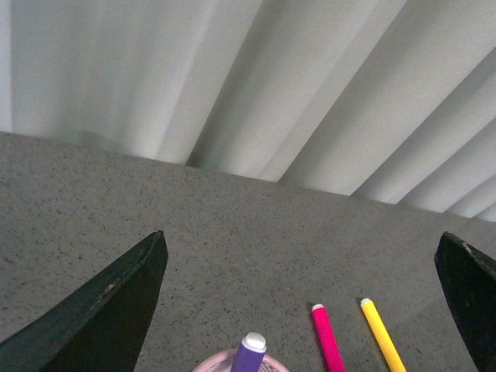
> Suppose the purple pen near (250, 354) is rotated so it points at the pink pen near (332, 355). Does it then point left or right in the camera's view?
right
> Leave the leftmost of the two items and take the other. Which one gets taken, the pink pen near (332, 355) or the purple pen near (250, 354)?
the pink pen
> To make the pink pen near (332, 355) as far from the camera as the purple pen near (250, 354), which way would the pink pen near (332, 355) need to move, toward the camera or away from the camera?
toward the camera
